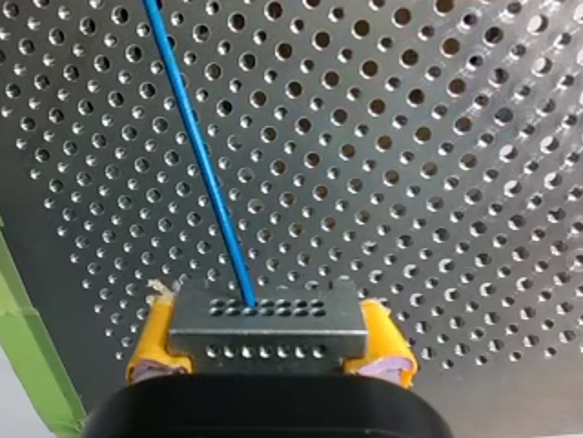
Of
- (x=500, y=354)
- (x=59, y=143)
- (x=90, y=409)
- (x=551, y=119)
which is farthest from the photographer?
(x=90, y=409)

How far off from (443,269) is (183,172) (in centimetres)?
16.4

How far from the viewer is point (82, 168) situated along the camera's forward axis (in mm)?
330

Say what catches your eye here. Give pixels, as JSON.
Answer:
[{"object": "blue cable", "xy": [204, 172]}, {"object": "connector", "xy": [268, 331]}]

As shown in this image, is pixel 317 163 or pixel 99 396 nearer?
pixel 317 163

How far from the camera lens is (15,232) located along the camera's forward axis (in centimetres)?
35.5

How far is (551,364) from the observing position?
0.344 m

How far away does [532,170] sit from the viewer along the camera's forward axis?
300 millimetres

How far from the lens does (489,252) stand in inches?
12.60

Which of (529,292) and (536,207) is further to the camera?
(529,292)

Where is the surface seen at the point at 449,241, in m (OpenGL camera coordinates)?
(0.090, -0.013, -0.320)

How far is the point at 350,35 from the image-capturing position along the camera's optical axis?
0.926ft

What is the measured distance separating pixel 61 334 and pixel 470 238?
28.5cm

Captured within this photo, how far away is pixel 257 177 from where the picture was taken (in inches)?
12.55

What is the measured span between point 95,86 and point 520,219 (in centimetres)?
25.1

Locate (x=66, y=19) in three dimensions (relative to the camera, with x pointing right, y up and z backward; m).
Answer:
(-0.122, 0.108, -0.296)

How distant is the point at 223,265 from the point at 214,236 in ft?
0.069

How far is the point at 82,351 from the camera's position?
389 millimetres
